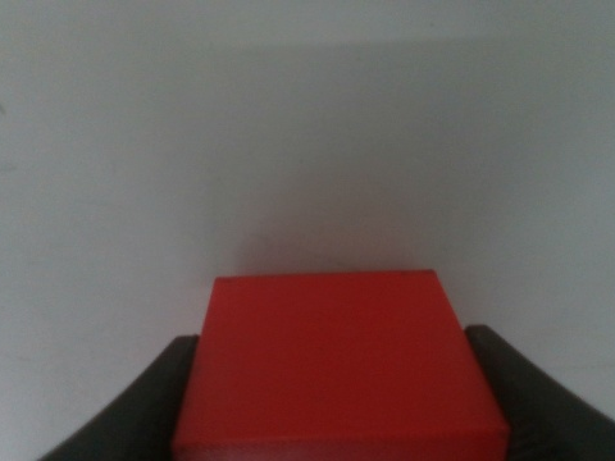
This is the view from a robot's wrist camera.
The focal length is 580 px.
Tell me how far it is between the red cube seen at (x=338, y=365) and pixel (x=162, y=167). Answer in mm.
Roughly 57 millimetres.

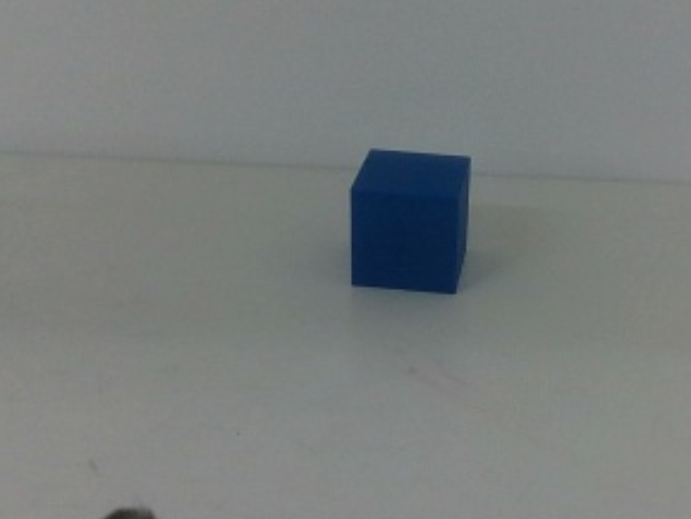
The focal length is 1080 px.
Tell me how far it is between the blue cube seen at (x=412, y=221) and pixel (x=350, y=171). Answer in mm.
Roughly 152 millimetres.

